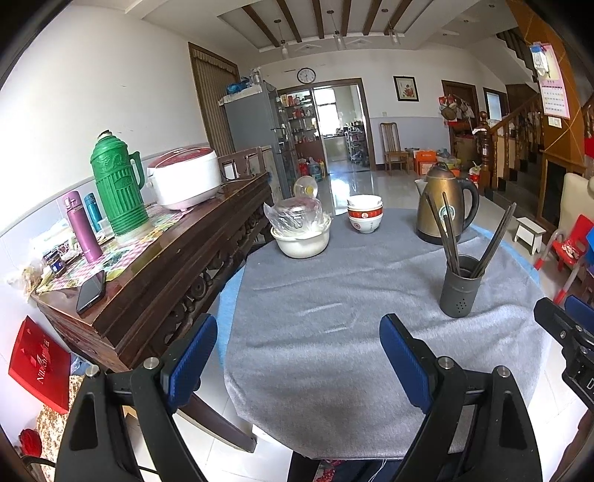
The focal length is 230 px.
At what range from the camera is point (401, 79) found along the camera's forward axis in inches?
126.57

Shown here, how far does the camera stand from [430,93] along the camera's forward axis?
126.65 inches

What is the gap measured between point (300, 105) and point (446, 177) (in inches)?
174.14

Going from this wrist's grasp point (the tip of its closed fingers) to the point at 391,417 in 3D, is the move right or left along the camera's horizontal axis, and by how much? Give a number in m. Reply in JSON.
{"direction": "right", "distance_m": 0.133}

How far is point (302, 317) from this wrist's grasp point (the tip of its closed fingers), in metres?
0.347

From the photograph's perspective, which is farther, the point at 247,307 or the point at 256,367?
the point at 247,307

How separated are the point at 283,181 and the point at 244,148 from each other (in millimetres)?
727

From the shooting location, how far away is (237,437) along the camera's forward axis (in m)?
0.557

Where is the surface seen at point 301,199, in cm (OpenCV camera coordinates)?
(1.4, -16.3, 65.9)

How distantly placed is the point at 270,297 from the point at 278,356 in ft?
0.585

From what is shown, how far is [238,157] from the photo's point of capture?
5.338 ft

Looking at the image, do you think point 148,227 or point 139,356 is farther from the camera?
point 148,227

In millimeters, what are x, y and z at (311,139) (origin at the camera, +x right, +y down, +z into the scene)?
(303, -2369, 4252)

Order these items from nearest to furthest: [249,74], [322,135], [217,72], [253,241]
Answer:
[253,241] < [217,72] < [249,74] < [322,135]

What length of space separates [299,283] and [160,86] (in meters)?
2.199

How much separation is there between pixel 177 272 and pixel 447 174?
0.734 metres

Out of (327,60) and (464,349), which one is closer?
(464,349)

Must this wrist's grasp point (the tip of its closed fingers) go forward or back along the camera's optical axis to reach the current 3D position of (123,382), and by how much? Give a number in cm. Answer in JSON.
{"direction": "back", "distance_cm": 7.1}

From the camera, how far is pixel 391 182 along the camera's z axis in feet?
11.316

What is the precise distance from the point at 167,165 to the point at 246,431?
0.998 metres

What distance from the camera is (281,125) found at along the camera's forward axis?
3.086 meters

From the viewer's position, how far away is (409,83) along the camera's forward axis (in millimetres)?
3226

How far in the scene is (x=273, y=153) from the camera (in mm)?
2764

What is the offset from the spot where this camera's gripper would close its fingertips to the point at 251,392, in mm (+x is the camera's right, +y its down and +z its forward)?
(-73, 188, 184)

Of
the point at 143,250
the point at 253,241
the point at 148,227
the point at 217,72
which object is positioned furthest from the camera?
the point at 217,72

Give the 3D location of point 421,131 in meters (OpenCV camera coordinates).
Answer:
(2.595, -2.548, 3.702)

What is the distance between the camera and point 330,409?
27.3cm
